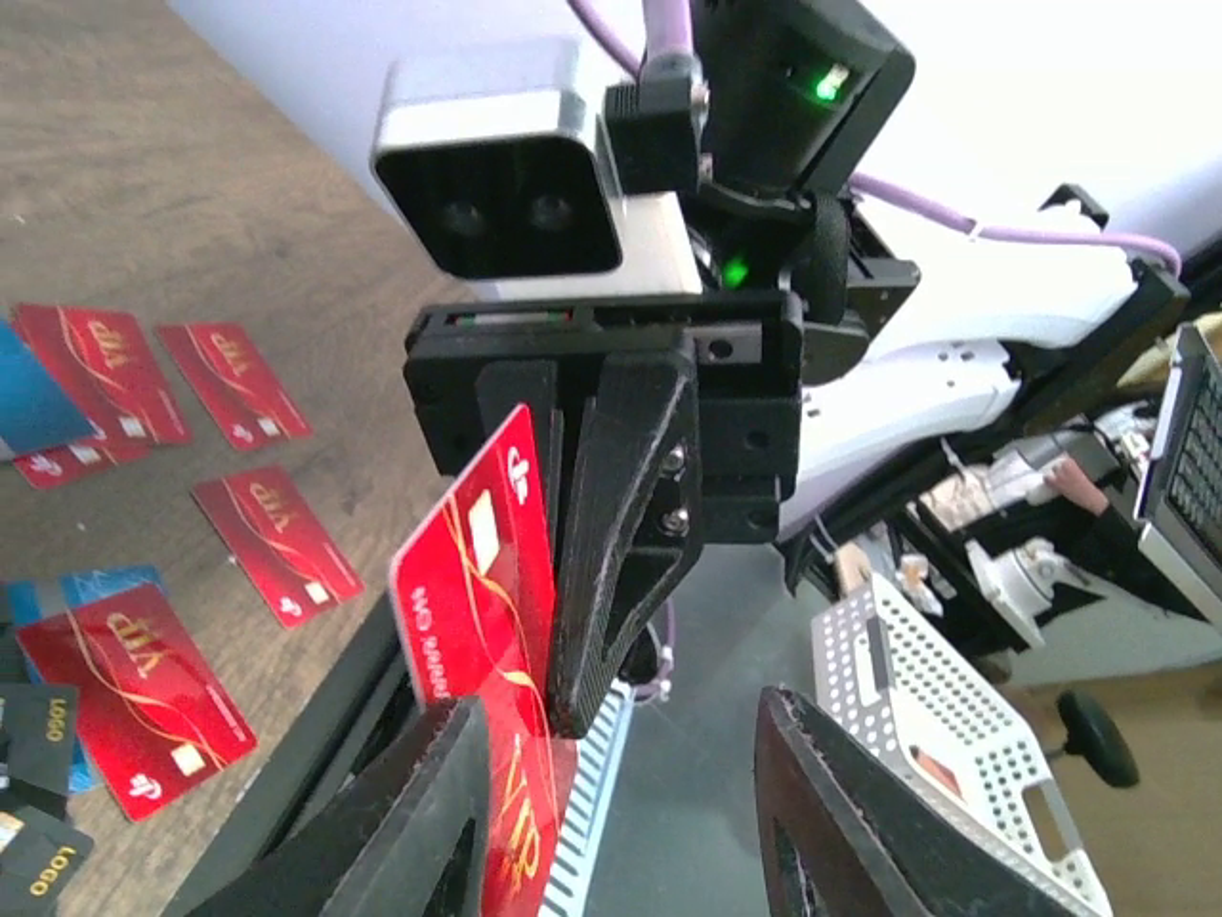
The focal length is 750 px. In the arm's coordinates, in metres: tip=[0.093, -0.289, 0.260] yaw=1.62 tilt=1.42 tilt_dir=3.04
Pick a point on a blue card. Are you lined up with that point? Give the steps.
Blue card: pixel (31, 600)
Spot straight below the gripper: below the picture
Gap right in the picture ≈ -0.082 m
Gap up in the picture ≈ 0.141 m
Picture right, in the arm's axes = (cos(yaw), sin(yaw)) = (cos(1.62), sin(1.62)) = (-0.049, 0.999)
Picture up, in the arm's axes = (-sin(yaw), cos(yaw)) = (-0.999, -0.049)
Move = gap right · picture right + gap up · picture up = -0.082 · (-0.049, 0.999) + 0.141 · (-0.999, -0.049) = (-0.137, -0.089) m
Target = tip + move = (0.093, -0.289) + (-0.137, -0.089) = (-0.044, -0.378) m
Distance to move = √((-0.137)² + (-0.089)²) = 0.163 m
Lined up (within 0.02 m)? 0.163 ≥ 0.02, so no
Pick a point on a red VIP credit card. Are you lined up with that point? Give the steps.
Red VIP credit card: pixel (231, 377)
Spot straight below the gripper: below the picture
Gap right in the picture ≈ -0.075 m
Gap up in the picture ≈ 0.312 m
Picture right, in the arm's axes = (cos(yaw), sin(yaw)) = (cos(1.62), sin(1.62)) = (-0.049, 0.999)
Picture up, in the arm's axes = (-sin(yaw), cos(yaw)) = (-0.999, -0.049)
Move = gap right · picture right + gap up · picture up = -0.075 · (-0.049, 0.999) + 0.312 · (-0.999, -0.049) = (-0.308, -0.090) m
Target = tip + move = (0.093, -0.289) + (-0.308, -0.090) = (-0.215, -0.379) m
Distance to move = √((-0.308)² + (-0.090)²) = 0.321 m
Lined up (within 0.02 m)? 0.321 ≥ 0.02, so no
